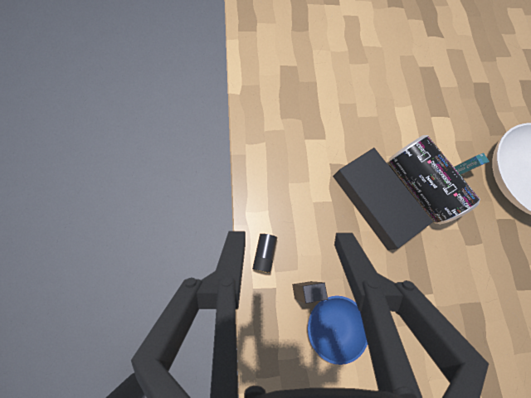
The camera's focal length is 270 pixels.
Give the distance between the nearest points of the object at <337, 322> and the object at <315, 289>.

0.6cm

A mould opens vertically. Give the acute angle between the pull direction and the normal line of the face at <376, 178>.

0°

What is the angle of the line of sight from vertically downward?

16°

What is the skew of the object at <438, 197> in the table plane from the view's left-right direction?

58°

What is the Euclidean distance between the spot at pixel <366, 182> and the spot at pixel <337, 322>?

20.2cm

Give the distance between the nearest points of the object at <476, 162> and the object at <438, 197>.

3.6cm

